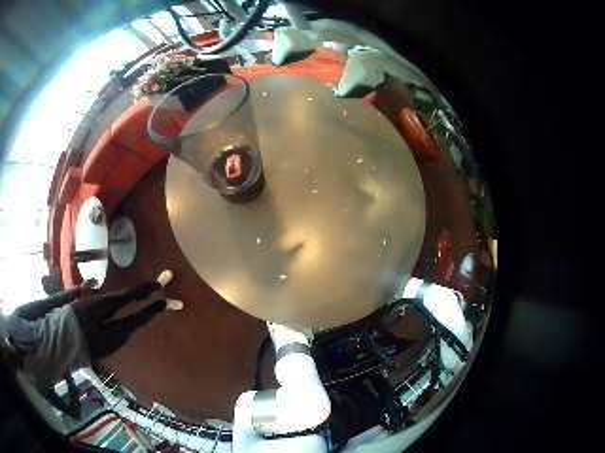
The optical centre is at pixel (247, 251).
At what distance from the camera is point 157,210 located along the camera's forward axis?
4.105ft

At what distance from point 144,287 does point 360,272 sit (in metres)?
1.27

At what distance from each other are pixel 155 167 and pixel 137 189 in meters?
0.36

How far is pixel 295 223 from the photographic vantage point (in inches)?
12.88

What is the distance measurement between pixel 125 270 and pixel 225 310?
1.31 m

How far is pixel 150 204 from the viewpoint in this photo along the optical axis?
1.26 metres

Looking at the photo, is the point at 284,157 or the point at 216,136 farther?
the point at 284,157

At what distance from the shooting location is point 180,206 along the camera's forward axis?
0.37m

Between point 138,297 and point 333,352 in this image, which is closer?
point 333,352

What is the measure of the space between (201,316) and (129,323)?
65.3cm

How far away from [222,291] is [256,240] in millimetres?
163

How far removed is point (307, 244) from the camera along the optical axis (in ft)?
1.07

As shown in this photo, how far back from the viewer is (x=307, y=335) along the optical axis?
405 millimetres

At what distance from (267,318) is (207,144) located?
0.38 metres

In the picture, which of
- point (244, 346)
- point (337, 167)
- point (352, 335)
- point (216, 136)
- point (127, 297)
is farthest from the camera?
point (244, 346)

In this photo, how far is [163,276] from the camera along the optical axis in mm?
1164

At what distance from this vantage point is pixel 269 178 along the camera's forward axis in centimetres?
33.0

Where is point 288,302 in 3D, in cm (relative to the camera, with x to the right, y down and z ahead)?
(10.9, 13.3, 34.2)

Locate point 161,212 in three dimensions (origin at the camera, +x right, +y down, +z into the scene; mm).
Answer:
(-829, -386, 1245)

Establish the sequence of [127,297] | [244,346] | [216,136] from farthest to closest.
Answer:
[244,346], [127,297], [216,136]

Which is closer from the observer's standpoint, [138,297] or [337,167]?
[337,167]

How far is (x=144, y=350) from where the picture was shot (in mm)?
1429

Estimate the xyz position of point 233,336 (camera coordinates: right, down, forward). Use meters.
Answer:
(-0.114, 0.807, 1.200)
